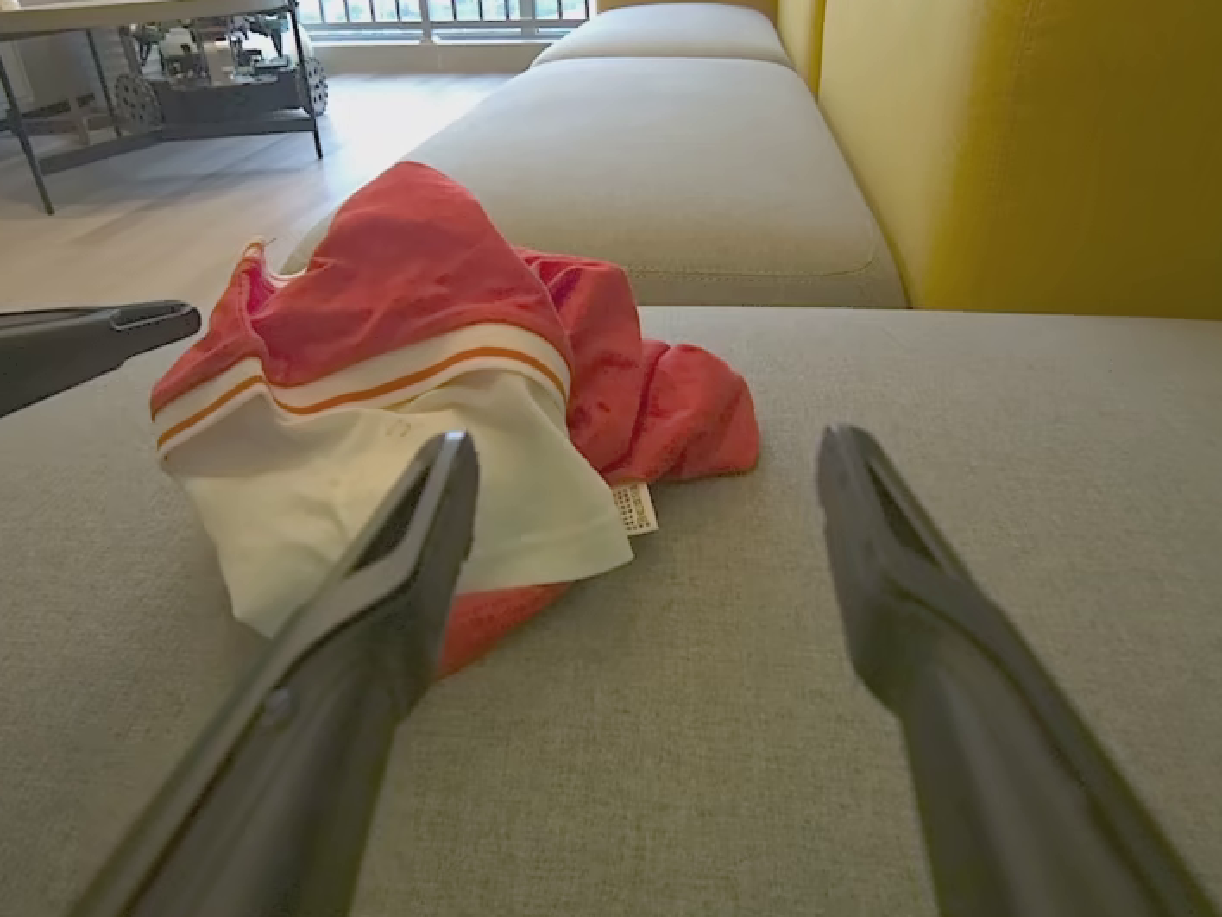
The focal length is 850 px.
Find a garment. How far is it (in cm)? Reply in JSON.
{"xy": [435, 332], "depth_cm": 28.6}
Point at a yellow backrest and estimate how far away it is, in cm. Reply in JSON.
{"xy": [1141, 4], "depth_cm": 55.5}
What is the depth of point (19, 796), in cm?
23.7
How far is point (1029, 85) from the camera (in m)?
0.595
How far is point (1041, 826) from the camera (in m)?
0.060
